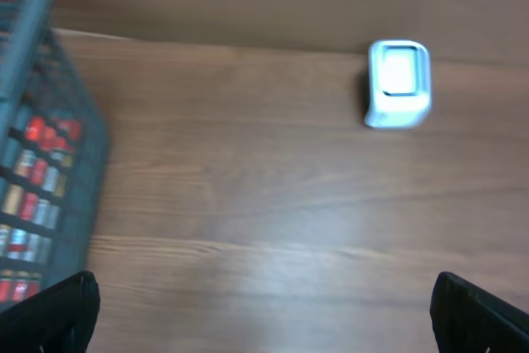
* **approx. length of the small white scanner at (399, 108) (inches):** 5.6
